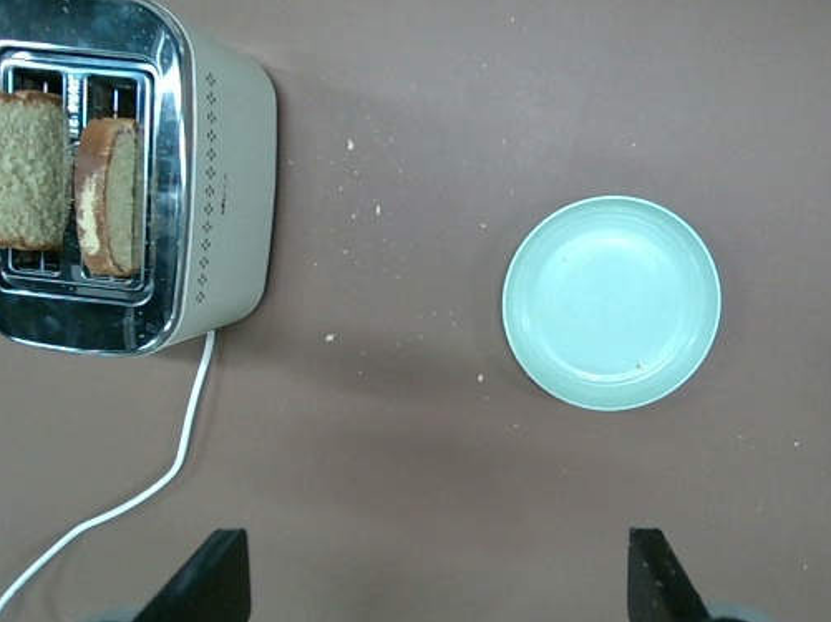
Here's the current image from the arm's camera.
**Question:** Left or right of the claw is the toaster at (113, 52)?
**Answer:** For the toaster at (113, 52), it's left.

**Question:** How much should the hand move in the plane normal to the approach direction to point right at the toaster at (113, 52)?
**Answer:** The gripper should go 9.2 inches left and 7.9 inches up.

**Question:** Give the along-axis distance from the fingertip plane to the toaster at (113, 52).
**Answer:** 10.8 inches ahead.

